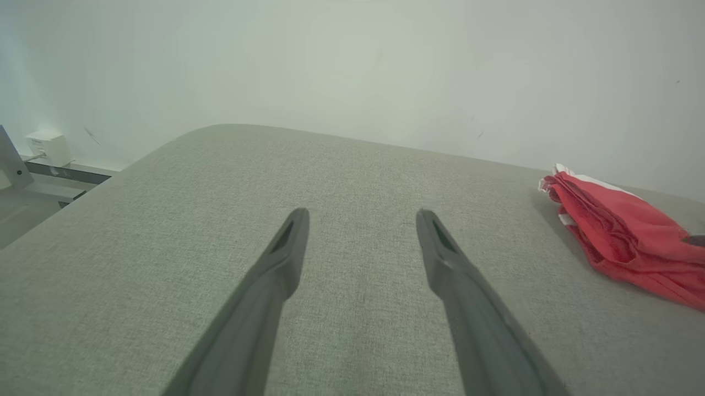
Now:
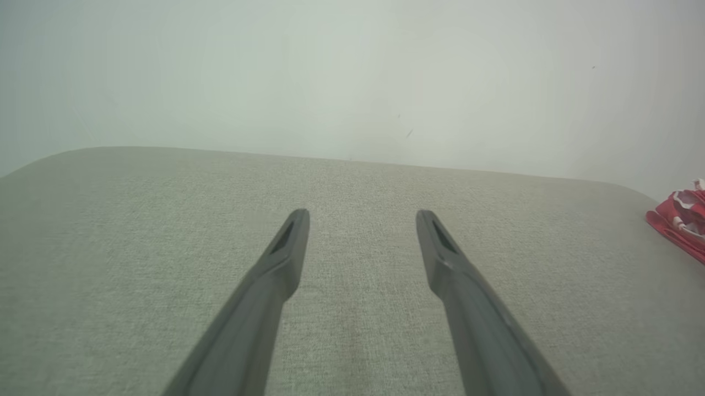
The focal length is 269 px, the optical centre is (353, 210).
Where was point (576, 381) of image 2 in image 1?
[617, 319]
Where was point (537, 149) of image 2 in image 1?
[616, 158]
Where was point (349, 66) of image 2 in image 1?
[436, 69]
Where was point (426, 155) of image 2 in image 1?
[498, 154]
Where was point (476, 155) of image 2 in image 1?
[550, 158]
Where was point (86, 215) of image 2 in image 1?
[252, 164]
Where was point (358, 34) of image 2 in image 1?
[448, 41]
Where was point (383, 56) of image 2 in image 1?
[469, 61]
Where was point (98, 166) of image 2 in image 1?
[246, 135]
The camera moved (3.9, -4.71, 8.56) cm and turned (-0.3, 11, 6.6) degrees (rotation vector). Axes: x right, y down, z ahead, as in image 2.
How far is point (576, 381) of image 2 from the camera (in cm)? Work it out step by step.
Match in image 1: (617, 319)
Lens distortion: too large to triangulate
Depth by eye ≈ 17.0 cm
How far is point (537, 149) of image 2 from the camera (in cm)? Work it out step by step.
Match in image 1: (616, 158)
Lens distortion: too large to triangulate
Depth by eye ≈ 66.0 cm
